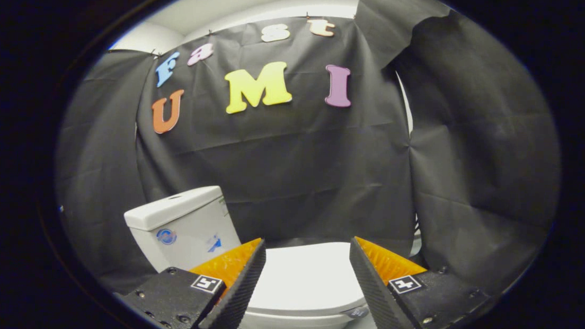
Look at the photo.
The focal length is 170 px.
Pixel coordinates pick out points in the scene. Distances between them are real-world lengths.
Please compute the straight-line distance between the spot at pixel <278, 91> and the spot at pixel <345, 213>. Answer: Estimated: 95.9 cm.
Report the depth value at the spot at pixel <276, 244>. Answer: The spot at pixel <276, 244> sits about 110.7 cm away.
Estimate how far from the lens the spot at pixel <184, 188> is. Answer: Roughly 103.7 cm from the viewpoint.
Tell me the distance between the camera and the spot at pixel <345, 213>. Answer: 101.5 cm.
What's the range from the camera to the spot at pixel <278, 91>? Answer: 91.2 cm.
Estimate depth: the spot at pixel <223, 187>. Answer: It's 104.1 cm away.
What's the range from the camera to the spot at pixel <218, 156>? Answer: Its depth is about 100.3 cm.
